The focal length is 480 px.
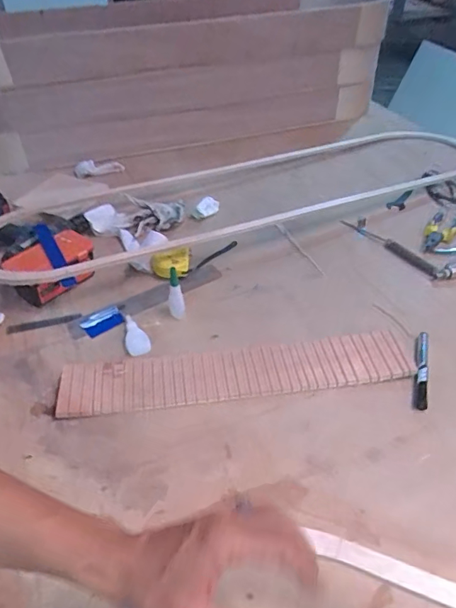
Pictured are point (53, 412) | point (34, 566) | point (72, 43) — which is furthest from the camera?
point (72, 43)

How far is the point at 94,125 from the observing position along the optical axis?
3.554 feet

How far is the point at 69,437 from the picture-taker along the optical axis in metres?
0.63

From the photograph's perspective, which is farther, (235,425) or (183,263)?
(183,263)

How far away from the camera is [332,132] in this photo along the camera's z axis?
135.0 cm

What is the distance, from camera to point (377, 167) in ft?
3.85

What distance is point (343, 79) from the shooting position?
1.31 metres

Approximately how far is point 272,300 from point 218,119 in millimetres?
618

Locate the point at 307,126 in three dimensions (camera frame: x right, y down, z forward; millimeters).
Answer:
(213, -479, 1301)

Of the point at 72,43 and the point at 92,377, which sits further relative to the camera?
the point at 72,43

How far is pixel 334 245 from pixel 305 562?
659mm

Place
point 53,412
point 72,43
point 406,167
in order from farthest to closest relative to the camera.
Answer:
point 406,167 > point 72,43 > point 53,412

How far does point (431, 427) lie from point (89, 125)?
0.93m

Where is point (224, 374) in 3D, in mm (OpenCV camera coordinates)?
(-5, 101, 690)

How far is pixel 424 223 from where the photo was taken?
3.204ft

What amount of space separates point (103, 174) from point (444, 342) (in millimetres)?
854

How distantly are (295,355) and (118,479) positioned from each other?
0.29 m

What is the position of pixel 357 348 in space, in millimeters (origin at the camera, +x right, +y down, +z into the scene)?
(190, 65, 709)

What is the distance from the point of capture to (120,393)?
0.68 m

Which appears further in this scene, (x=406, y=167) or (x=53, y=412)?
(x=406, y=167)

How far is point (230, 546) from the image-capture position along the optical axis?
355 mm

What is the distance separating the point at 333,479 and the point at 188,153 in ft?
3.07

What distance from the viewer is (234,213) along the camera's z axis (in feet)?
3.50
